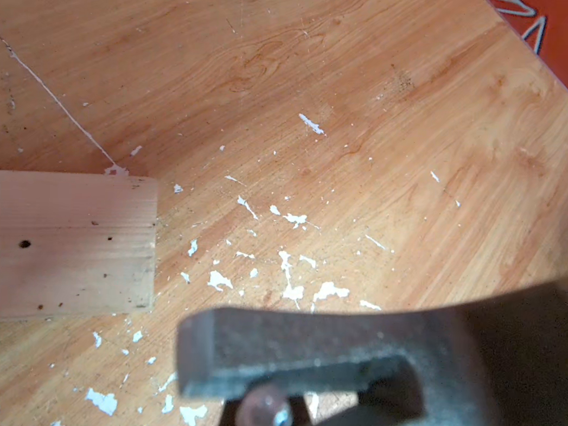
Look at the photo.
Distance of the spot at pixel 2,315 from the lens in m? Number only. 0.193
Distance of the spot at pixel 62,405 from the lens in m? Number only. 0.226
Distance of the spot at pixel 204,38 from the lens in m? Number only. 0.329
